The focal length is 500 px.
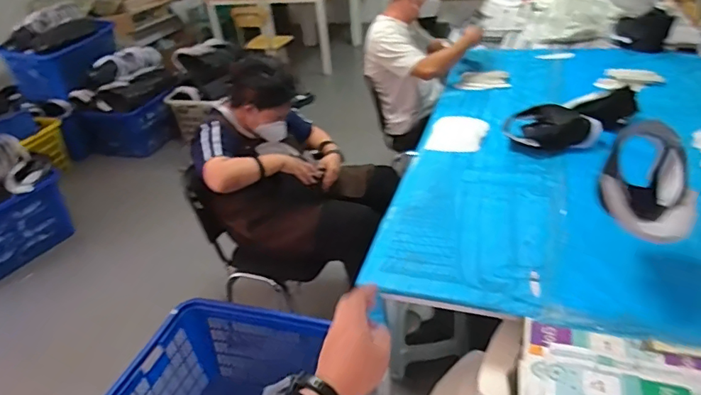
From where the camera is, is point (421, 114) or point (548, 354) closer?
point (548, 354)

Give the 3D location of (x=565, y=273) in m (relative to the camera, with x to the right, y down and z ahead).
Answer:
(0.540, 0.192, 1.262)

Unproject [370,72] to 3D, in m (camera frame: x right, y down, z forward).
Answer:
(0.099, -0.634, 2.541)

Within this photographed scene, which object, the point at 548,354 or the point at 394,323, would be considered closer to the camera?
the point at 548,354

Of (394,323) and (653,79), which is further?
(653,79)

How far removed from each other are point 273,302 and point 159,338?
42.0cm

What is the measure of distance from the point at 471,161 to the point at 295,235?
2.258ft

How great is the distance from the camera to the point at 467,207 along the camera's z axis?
4.885 feet

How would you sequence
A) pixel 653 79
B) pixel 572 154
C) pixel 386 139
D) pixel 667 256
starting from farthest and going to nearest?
pixel 386 139, pixel 653 79, pixel 572 154, pixel 667 256

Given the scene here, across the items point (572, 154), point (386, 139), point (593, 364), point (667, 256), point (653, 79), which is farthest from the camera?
point (386, 139)

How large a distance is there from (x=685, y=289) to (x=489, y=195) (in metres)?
0.560

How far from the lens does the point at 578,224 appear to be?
4.647ft

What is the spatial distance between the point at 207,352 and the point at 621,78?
2102 millimetres

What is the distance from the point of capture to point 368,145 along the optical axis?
2641mm

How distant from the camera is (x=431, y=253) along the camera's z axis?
136.0 centimetres

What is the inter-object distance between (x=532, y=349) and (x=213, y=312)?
4.055ft

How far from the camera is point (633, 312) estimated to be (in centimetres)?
113.9

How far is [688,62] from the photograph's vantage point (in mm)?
2220

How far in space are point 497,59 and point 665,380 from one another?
182.8 centimetres

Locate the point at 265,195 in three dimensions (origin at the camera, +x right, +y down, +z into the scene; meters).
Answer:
(-0.315, -0.007, 1.850)

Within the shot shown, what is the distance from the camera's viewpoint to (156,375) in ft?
5.556

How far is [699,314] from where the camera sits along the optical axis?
109.8cm

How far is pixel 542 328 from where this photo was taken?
111.3cm
